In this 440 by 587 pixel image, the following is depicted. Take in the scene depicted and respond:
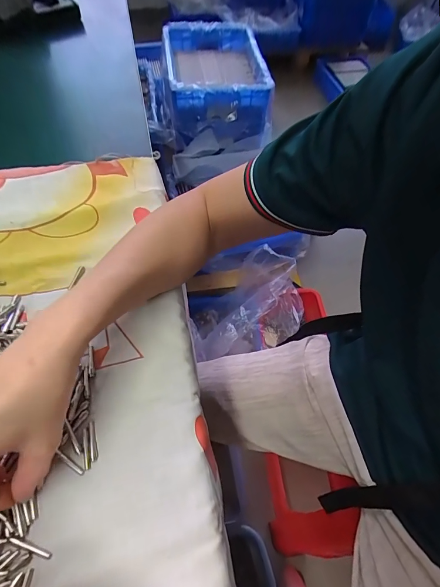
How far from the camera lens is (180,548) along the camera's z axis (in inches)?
8.81

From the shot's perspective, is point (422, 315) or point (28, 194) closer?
point (422, 315)

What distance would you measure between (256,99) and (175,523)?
1005 mm

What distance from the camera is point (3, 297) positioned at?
315mm

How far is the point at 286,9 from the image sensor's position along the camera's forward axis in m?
1.535

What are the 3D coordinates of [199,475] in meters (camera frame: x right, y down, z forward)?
(-0.015, 0.138, 0.249)

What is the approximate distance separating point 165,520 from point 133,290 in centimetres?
16.9

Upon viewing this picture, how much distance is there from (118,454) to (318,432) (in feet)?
1.042

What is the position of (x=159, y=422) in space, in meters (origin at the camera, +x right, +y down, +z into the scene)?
(-0.049, 0.103, 0.264)

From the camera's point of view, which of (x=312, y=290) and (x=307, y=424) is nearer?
(x=307, y=424)

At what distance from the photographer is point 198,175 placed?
3.511ft

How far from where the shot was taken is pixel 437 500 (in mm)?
295

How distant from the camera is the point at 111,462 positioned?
25.0 centimetres

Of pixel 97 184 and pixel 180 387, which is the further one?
pixel 97 184

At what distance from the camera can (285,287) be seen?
35.39 inches

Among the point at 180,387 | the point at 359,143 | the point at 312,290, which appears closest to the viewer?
the point at 359,143

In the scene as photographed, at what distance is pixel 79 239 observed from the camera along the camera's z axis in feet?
1.171

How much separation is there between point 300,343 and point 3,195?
45.0 cm

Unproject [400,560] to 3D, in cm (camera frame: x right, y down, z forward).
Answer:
(21.7, 32.1, 39.6)

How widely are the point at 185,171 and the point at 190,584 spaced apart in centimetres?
98.4

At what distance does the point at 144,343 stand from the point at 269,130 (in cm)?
98.3

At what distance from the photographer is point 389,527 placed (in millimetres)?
400

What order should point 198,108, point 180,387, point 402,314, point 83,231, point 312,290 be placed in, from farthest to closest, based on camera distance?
point 312,290, point 198,108, point 83,231, point 180,387, point 402,314
